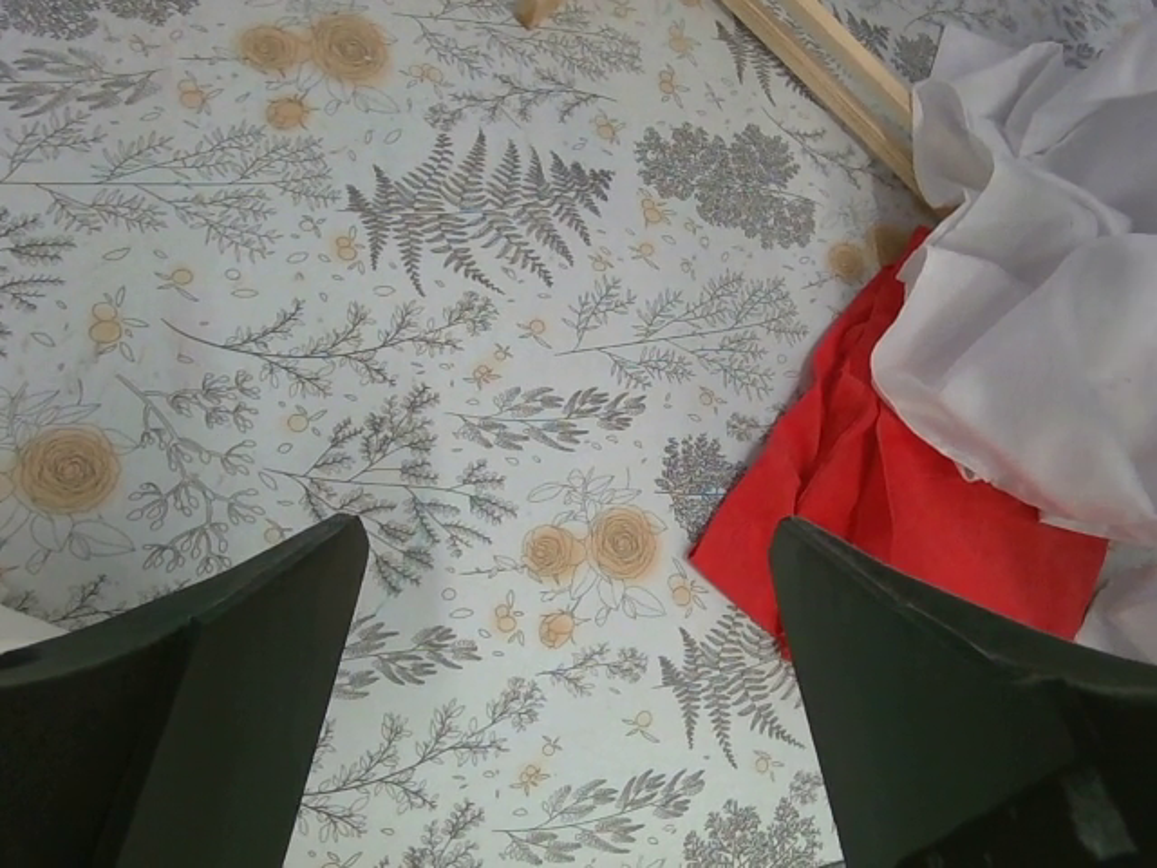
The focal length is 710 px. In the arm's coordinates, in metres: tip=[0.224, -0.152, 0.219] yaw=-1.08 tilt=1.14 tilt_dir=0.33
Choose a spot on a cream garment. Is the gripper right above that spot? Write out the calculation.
Cream garment: pixel (1015, 360)
Going straight down, the gripper lands at: (431, 578)
Error right in the image ≈ 0.339 m
Error up in the image ≈ 0.133 m
Image right, in the arm's axes = (cos(yaw), sin(yaw)) = (cos(-1.08), sin(-1.08)) = (0.471, -0.882)
Image up, in the arm's axes = (-sin(yaw), cos(yaw)) = (0.882, 0.471)
Move = error right × image right + error up × image up = 0.339 × (0.471, -0.882) + 0.133 × (0.882, 0.471) = (0.277, -0.236) m
Target = tip + move = (0.224, -0.152) + (0.277, -0.236) = (0.501, -0.388) m
Length of the move = √(0.277² + (-0.236)²) = 0.364 m
Lined up (within 0.02 m)? 0.364 ≥ 0.02, so no
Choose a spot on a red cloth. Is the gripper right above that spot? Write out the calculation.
Red cloth: pixel (841, 465)
Going straight down, the gripper lands at: (431, 578)
Error right in the image ≈ 0.230 m
Error up in the image ≈ 0.067 m
Image right, in the arm's axes = (cos(yaw), sin(yaw)) = (cos(-1.08), sin(-1.08)) = (0.471, -0.882)
Image up, in the arm's axes = (-sin(yaw), cos(yaw)) = (0.882, 0.471)
Move = error right × image right + error up × image up = 0.230 × (0.471, -0.882) + 0.067 × (0.882, 0.471) = (0.167, -0.171) m
Target = tip + move = (0.224, -0.152) + (0.167, -0.171) = (0.391, -0.323) m
Length of the move = √(0.167² + (-0.171)²) = 0.239 m
Lined up (within 0.02 m)? 0.239 ≥ 0.02, so no
